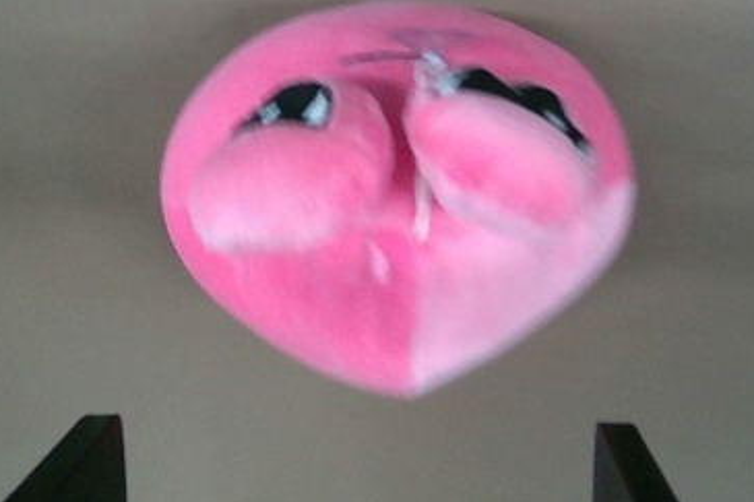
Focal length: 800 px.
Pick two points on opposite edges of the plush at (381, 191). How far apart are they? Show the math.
Actual size ~ 18.2 cm
Opposite edges: (225, 309), (568, 52)
Size in the image = sqrt((568 - 225)**2 + (309 - 52)**2) = 429 px
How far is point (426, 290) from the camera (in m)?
0.256
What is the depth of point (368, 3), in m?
0.363
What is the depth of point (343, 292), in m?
0.263
